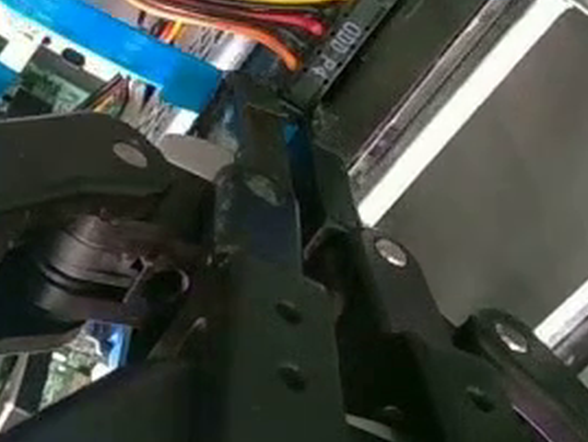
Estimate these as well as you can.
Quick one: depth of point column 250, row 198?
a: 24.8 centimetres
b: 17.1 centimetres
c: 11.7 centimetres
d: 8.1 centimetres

c: 11.7 centimetres

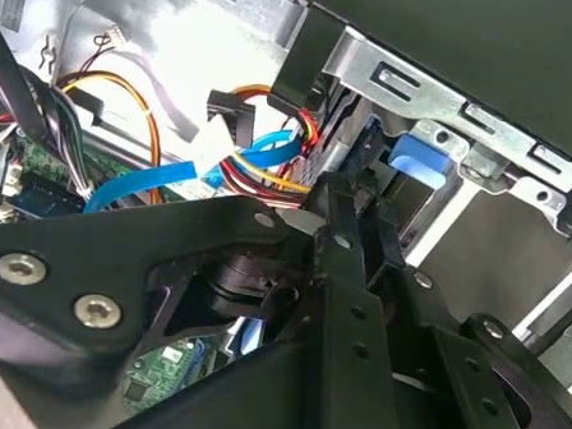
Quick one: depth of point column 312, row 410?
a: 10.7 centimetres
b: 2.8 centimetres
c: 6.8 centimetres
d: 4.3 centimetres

c: 6.8 centimetres

